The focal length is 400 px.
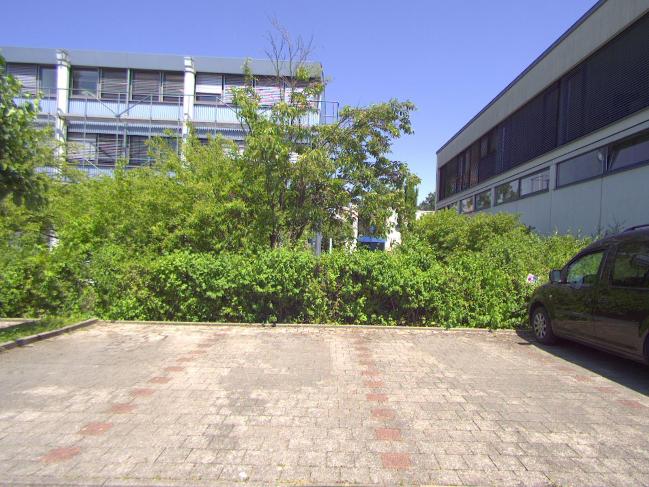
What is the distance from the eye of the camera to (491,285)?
7.99m

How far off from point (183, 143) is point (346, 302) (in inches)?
195

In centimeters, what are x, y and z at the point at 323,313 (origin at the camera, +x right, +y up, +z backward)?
(-1, -136, -810)

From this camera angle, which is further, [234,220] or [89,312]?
[234,220]

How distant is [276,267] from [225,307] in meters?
1.25

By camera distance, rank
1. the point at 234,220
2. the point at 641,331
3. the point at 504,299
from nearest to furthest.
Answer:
the point at 641,331 < the point at 504,299 < the point at 234,220

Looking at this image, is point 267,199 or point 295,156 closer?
point 295,156

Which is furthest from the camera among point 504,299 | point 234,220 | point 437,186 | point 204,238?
point 437,186

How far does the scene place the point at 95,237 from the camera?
914cm

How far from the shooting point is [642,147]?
13.4 m

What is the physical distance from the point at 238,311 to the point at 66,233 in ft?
15.1

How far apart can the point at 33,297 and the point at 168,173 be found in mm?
3848

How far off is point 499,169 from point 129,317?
18.7 metres

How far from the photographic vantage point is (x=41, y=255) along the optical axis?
26.5 ft

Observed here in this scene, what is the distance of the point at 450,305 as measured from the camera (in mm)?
8019

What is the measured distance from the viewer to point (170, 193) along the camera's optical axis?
8760 millimetres

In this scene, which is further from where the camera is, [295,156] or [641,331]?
[295,156]

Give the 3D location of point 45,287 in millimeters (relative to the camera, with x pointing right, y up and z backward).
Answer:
(-5463, -819, -7931)

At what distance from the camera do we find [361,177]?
1100cm

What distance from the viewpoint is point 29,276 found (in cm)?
784

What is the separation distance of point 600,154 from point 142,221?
1341 cm

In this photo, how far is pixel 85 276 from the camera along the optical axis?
8.36m

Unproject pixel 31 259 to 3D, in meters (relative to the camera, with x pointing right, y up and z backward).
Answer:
(-5.54, -0.30, -7.68)
